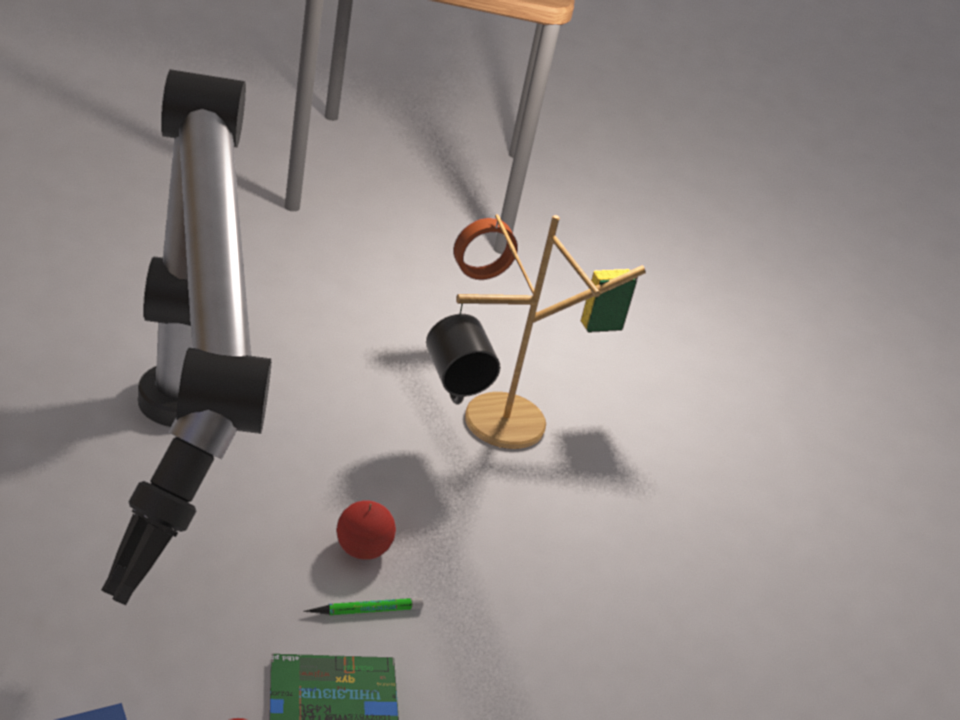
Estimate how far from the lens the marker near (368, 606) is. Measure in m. ~1.54 meters
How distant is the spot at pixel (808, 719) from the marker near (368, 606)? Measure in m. ~0.55 meters
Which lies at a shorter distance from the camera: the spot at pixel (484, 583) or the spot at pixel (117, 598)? the spot at pixel (117, 598)
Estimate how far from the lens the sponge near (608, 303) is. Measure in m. ~1.81 meters
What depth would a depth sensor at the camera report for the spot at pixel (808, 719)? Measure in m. ~1.54 meters
